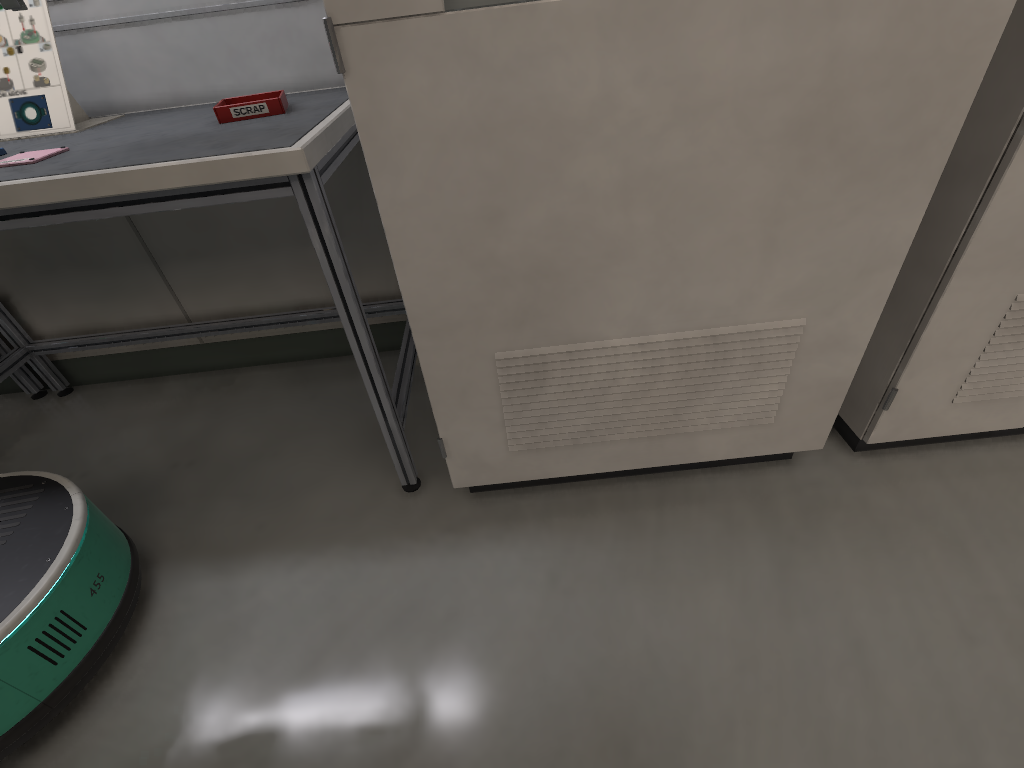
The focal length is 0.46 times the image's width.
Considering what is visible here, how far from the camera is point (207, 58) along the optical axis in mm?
1230

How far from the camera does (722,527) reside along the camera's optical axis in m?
1.137

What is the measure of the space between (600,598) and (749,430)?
19.89 inches

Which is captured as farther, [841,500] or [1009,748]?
[841,500]

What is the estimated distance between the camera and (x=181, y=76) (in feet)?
4.103

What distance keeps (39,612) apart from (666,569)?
1193 mm

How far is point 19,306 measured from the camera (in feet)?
5.450

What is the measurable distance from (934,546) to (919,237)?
65.1cm

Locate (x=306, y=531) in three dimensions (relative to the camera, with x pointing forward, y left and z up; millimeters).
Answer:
(1243, 521, -374)

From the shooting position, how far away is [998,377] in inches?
41.65

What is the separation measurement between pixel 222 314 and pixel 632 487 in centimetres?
149.4

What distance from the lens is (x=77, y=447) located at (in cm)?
158.9

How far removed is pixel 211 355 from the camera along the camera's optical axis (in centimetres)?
182.0

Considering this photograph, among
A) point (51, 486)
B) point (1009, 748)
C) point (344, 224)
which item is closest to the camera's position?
point (1009, 748)

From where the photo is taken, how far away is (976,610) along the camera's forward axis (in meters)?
0.946

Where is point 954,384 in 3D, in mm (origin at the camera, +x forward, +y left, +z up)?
(1069, -964, -1)

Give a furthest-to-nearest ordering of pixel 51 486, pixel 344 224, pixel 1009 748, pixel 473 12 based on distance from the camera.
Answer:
pixel 344 224
pixel 51 486
pixel 1009 748
pixel 473 12

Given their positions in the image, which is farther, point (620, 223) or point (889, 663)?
point (889, 663)

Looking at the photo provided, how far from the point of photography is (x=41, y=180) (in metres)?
0.761

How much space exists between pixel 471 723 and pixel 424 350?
2.240 ft

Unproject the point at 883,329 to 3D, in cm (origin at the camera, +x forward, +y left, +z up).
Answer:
(108.0, -81.8, 12.0)

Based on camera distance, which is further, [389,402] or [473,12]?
[389,402]

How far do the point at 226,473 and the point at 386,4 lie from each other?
1.291 m
